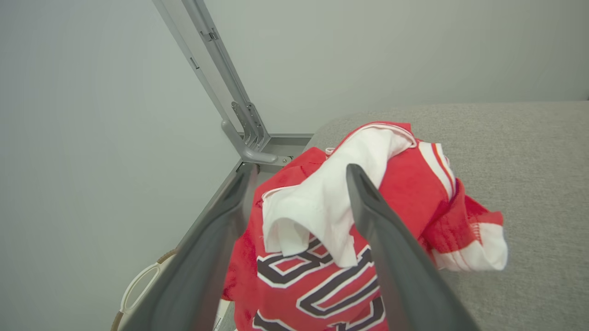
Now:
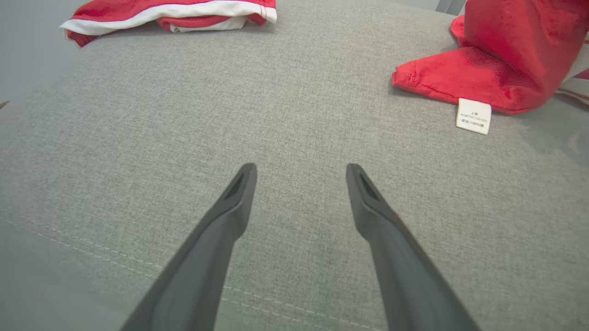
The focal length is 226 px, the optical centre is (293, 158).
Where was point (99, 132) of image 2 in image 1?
out of view
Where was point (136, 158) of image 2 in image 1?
out of view
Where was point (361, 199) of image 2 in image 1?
moved
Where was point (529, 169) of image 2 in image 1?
out of view
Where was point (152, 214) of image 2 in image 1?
out of view
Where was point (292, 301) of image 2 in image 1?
out of view
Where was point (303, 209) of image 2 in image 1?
out of view
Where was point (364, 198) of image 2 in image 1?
moved
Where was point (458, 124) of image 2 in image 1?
out of view
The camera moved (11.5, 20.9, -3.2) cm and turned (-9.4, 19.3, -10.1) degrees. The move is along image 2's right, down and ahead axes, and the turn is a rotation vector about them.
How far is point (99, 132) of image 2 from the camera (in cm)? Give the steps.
Same point in image 1: out of view, so can't triangulate
Depth by eye ≈ 16.3 cm
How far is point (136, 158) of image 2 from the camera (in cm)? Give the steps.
Same point in image 1: out of view, so can't triangulate
Depth by eye ≈ 15.5 cm
